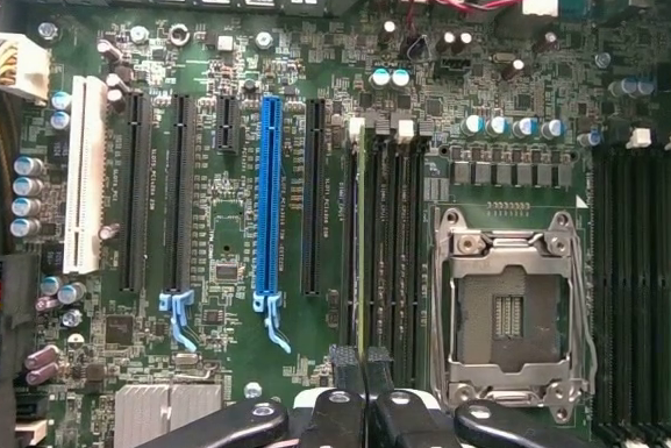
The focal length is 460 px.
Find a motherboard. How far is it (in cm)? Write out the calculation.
Location: (264, 191)
Edge pixels: (17, 235), (665, 219)
Size in the image = √((665 − 17)² + (235 − 219)²) = 648 px
Actual size ≈ 30.6 cm
Depth = focal length × actual size ÷ size in the image = 460 × 30.6 ÷ 648 = 21.7 cm
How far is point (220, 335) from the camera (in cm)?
21.1
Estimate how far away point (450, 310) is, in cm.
21.6
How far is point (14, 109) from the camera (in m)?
0.204
